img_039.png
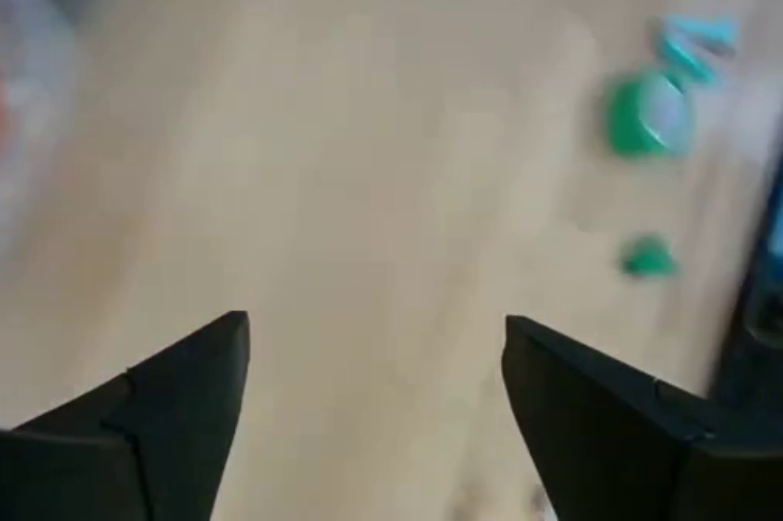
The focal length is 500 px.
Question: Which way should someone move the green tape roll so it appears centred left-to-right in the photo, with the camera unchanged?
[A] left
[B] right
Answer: A

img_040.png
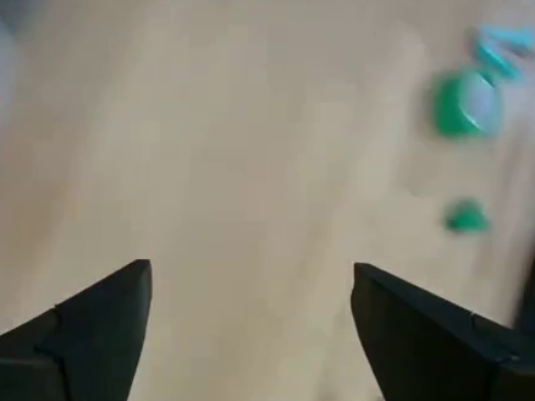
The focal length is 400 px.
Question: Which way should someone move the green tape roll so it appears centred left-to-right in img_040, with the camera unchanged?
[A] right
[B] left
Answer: B

